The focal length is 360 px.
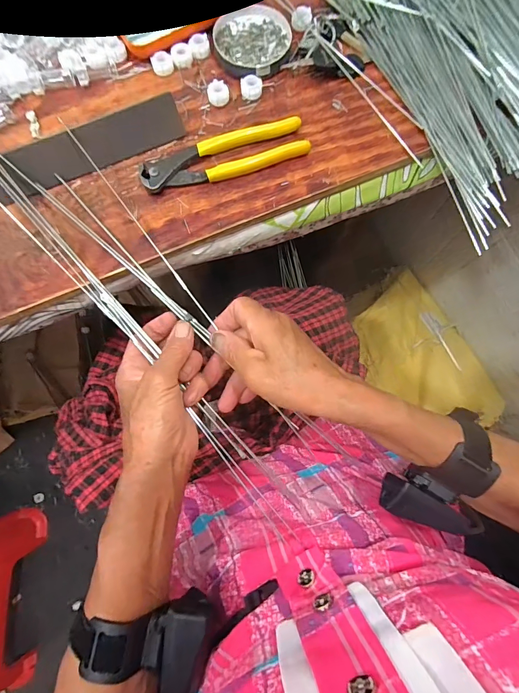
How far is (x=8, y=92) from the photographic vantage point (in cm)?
36.6

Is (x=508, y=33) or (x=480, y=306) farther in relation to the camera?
(x=480, y=306)

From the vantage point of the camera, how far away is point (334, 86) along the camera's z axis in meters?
0.387

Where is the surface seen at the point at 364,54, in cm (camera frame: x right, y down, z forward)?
(11.4, -31.6, 39.3)

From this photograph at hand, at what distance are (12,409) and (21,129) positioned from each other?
86.8 centimetres

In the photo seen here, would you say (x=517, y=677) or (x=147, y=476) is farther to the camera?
(x=147, y=476)

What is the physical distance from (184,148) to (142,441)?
0.289 meters

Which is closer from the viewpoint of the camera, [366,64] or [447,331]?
[366,64]

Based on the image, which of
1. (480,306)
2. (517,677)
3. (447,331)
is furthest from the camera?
(447,331)

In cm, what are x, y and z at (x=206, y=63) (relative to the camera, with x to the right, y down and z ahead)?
(-5.6, -30.1, 38.7)

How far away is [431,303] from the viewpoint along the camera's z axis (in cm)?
103.0

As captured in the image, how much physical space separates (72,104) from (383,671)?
1.713 feet

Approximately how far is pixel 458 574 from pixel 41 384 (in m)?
1.078

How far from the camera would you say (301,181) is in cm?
36.1

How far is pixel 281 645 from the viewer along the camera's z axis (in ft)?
0.746

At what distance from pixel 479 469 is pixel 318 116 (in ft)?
1.185

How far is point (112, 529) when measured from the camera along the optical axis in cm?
26.1

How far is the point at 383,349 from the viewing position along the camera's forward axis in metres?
0.917

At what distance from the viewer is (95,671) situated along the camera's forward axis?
0.245 m

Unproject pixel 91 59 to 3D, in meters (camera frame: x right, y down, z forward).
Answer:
(-0.175, -0.298, 0.378)

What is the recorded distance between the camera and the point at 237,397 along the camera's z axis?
1.109 feet

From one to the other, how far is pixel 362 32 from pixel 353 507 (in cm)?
49.6

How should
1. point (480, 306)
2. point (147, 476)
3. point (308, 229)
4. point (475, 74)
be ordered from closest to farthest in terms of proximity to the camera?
point (147, 476) → point (475, 74) → point (308, 229) → point (480, 306)
